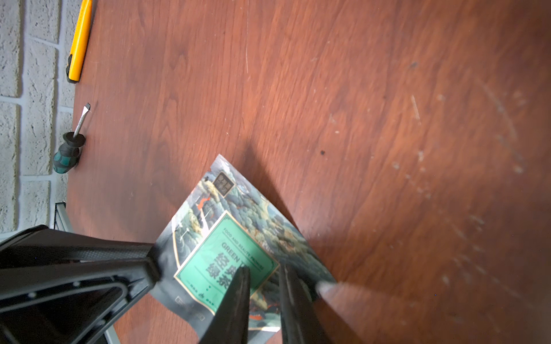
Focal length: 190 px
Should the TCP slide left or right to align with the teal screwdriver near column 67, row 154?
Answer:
Left
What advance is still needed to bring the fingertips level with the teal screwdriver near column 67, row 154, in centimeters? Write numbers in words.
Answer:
Twenty-three centimetres
